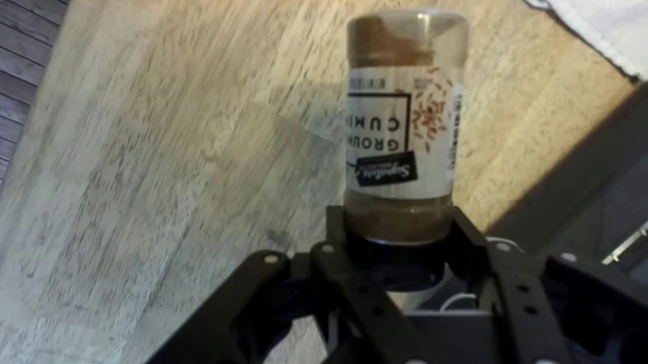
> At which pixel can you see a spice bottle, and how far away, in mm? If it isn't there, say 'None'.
(405,126), 129 millimeters
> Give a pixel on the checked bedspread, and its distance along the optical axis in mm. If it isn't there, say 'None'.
None
